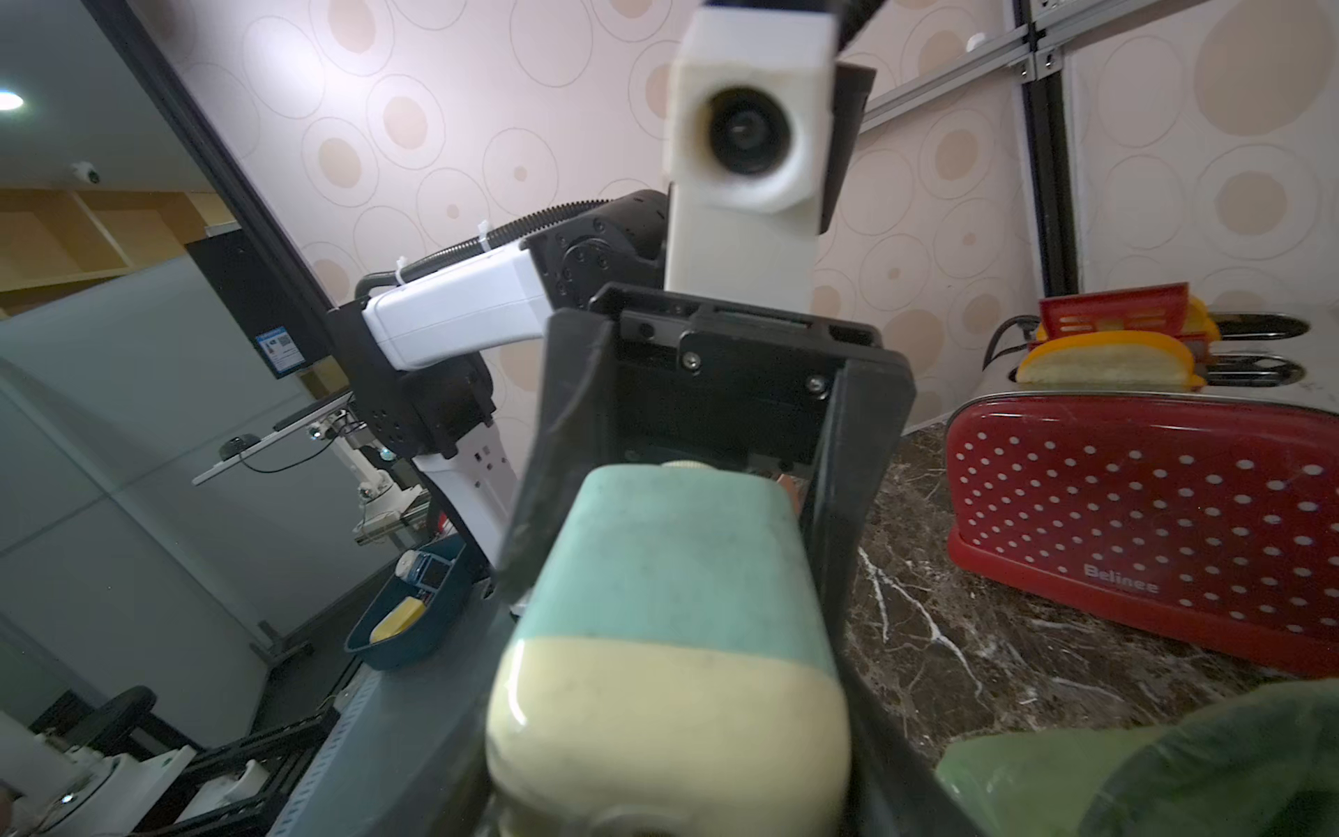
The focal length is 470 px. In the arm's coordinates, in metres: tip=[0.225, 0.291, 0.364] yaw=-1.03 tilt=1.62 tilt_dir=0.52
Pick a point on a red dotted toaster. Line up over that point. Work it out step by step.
Red dotted toaster: pixel (1144, 523)
Where the gripper would land: (670, 683)
Gap right in the picture ≈ 0.278 m
Gap up in the picture ≈ 0.218 m
Picture right, in the arm's axes = (cos(yaw), sin(yaw)) = (cos(-1.03), sin(-1.03)) = (0.515, -0.857)
Picture up, in the arm's axes = (-sin(yaw), cos(yaw)) = (0.857, 0.515)
Move = gap right × picture right + gap up × picture up = 0.278 × (0.515, -0.857) + 0.218 × (0.857, 0.515) = (0.330, -0.126) m
Target = tip + move = (0.225, 0.291) + (0.330, -0.126) = (0.555, 0.165) m
Distance to move = √(0.330² + (-0.126)²) = 0.353 m
Lined up already (within 0.02 m)? 0.353 ≥ 0.02, so no
